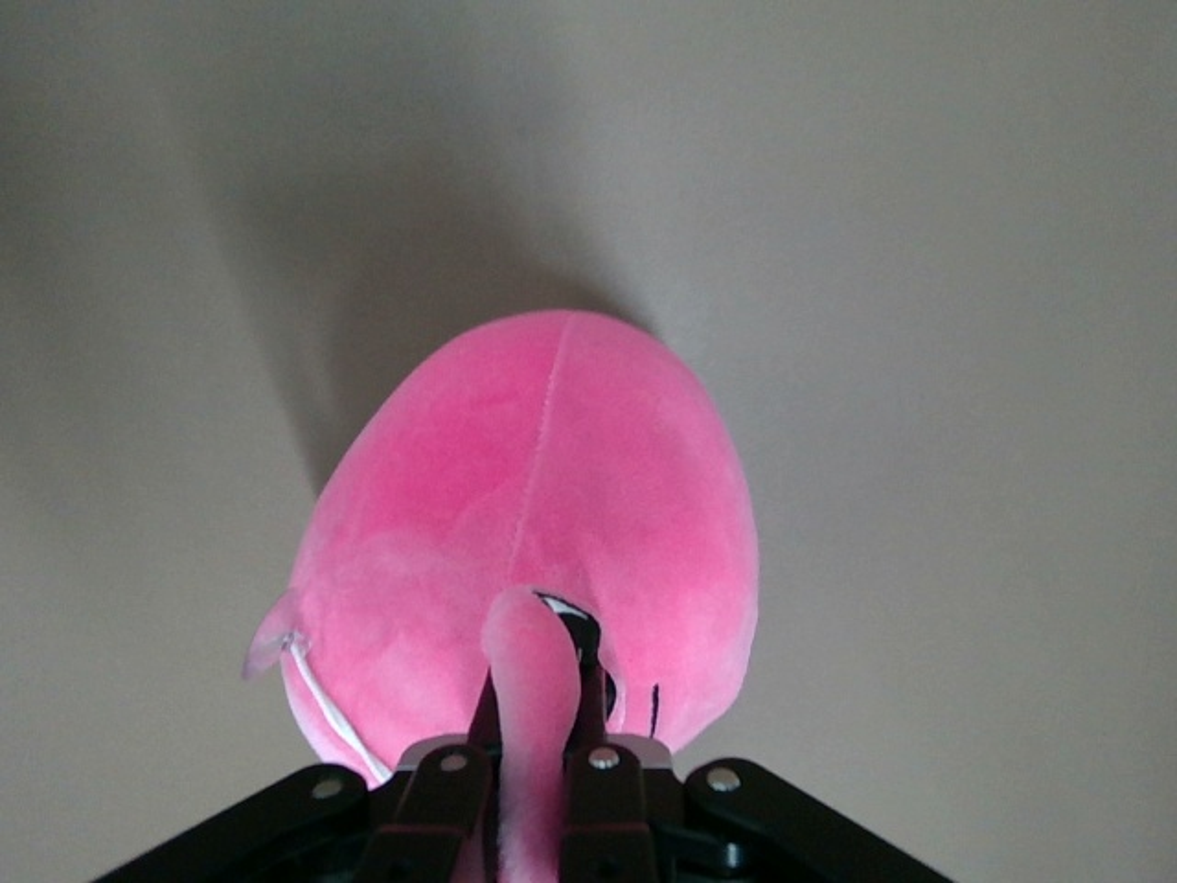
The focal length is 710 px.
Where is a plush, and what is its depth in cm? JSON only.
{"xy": [554, 458], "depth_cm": 18.6}
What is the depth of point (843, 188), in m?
0.293
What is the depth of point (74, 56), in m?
0.264
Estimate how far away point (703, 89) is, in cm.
28.0
